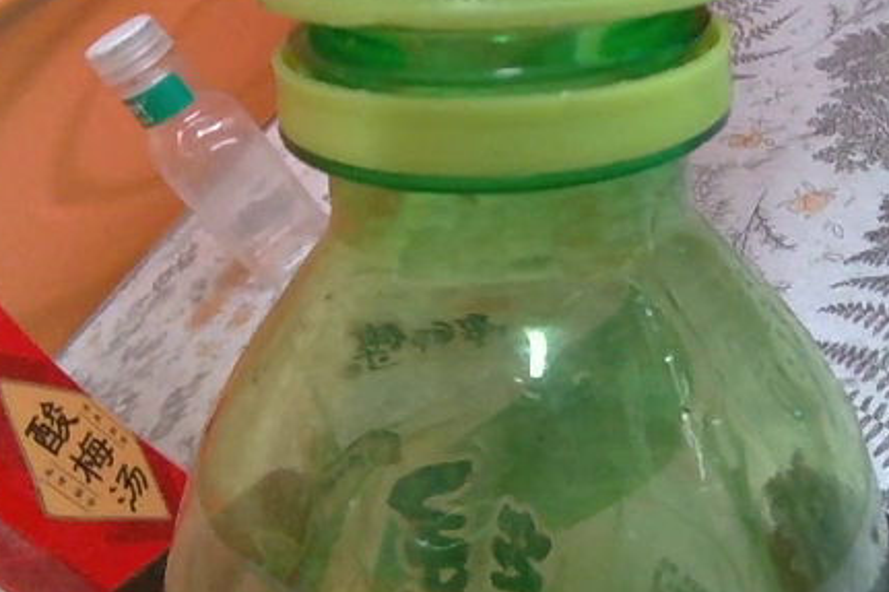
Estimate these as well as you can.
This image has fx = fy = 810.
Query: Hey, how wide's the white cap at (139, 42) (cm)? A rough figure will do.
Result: About 4 centimeters
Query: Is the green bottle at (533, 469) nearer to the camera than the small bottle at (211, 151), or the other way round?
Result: The green bottle
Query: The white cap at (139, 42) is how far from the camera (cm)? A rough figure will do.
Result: About 41 centimeters
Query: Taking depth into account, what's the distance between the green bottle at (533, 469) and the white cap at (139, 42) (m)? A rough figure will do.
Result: About 0.43 meters
